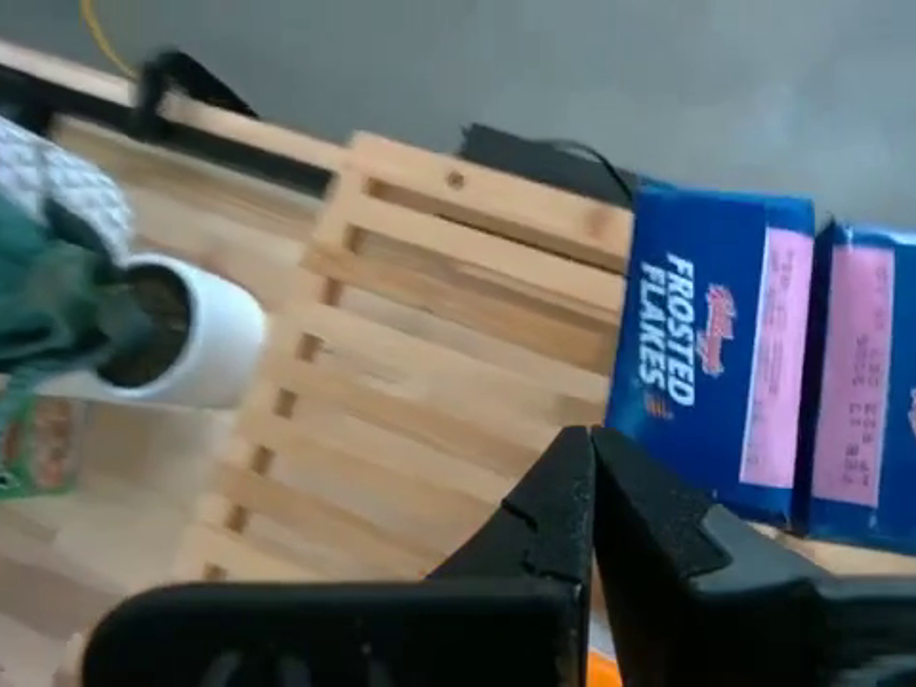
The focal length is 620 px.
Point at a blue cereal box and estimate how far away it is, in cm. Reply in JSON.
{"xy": [708, 363], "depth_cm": 13.0}
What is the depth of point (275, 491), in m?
0.271
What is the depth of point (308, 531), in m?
0.266
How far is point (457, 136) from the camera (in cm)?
140.2
